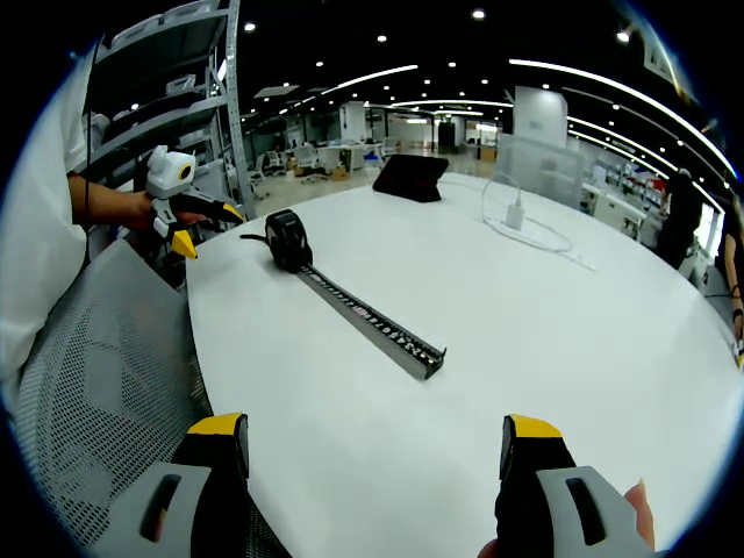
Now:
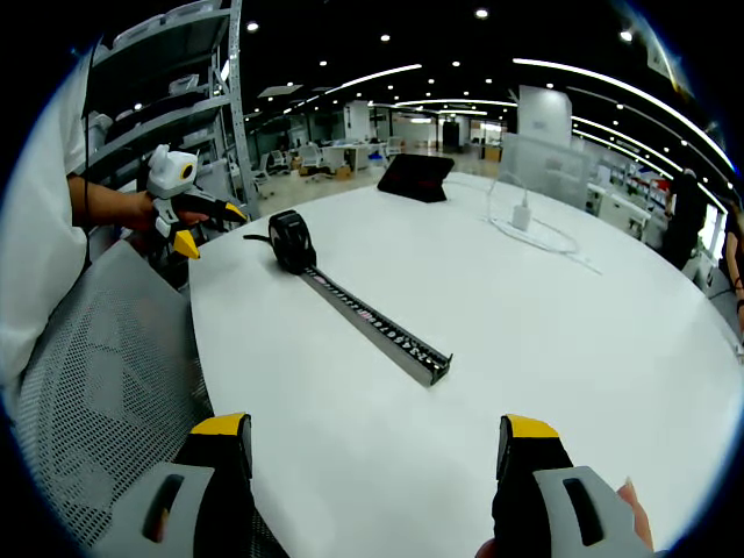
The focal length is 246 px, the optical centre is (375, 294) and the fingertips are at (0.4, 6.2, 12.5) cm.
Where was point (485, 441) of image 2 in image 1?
[485, 440]
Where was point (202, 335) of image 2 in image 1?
[200, 334]
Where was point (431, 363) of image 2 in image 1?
[426, 357]
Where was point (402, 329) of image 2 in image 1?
[397, 325]
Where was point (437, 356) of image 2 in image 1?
[431, 350]
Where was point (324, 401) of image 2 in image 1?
[319, 396]
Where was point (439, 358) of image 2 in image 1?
[433, 352]
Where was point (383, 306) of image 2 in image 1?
[378, 303]
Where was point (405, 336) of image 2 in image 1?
[399, 331]
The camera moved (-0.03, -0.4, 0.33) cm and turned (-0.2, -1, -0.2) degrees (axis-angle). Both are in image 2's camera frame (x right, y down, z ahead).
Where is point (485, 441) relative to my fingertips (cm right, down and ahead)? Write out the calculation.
Same point in image 1: (485, 440)
Lens distortion: too large to triangulate
Depth: about 15.0 cm
Right of the camera: about 8.3 cm
Down from the camera: about 11.2 cm
From the fingertips = (right, down, depth) - fingertips = (8.3, 11.2, 15.0) - (0.4, 6.2, 12.5) = (7.9, 5.0, 2.5) cm
Between the fingers? no
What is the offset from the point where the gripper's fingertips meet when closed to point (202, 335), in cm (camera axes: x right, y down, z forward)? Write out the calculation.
Same point in image 1: (200, 334)
Lens distortion: too large to triangulate
Depth: about 25.4 cm
Right of the camera: about -22.0 cm
Down from the camera: about 5.2 cm
From the fingertips = (right, down, depth) - fingertips = (-22.0, 5.2, 25.4) - (0.4, 6.2, 12.5) = (-22.4, -1.0, 12.9) cm
Between the fingers? no
